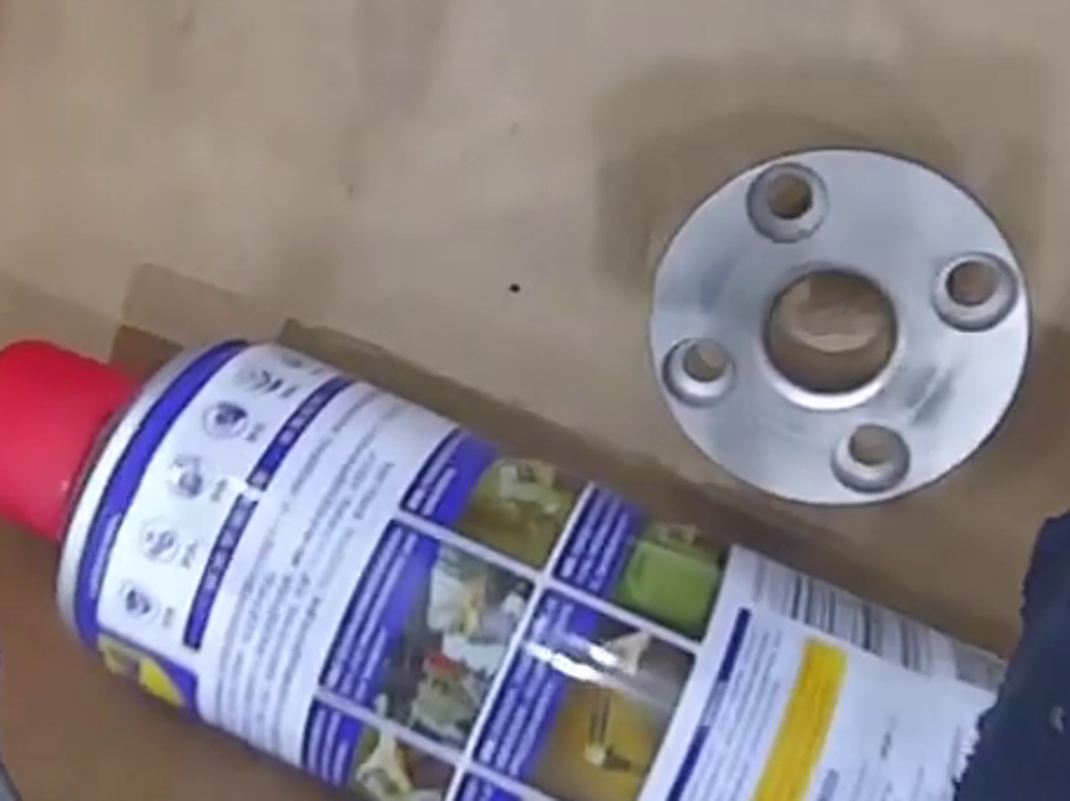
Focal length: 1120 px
1. Within the frame, could more equal-width items be lined up side by side to the right of the round metal flange than to its left?
No.
2. To slide the round metal flange toward the centre of the photo, which side of it should I push, right or left?
Right.
